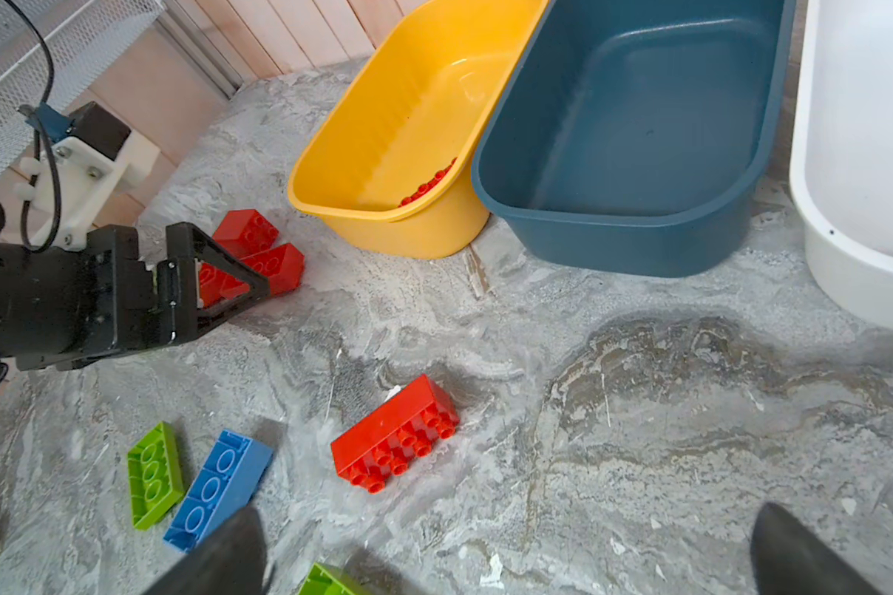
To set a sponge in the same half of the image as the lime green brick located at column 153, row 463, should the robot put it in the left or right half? left
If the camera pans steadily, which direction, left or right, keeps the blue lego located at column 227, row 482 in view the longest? left
